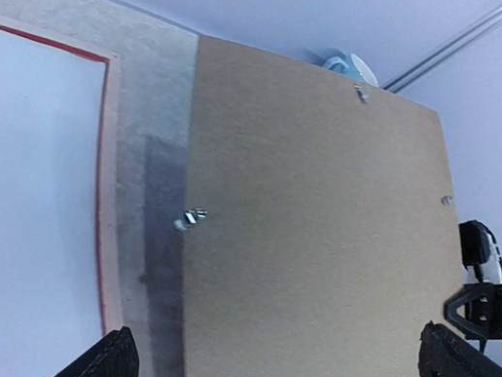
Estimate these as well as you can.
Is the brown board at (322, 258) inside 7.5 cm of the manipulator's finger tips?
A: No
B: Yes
A
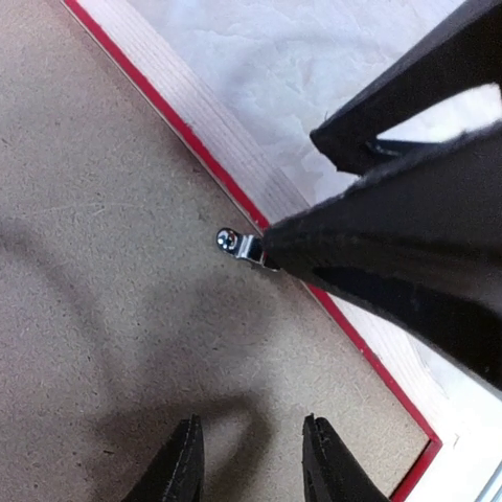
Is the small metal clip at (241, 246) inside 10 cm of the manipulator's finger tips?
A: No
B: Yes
B
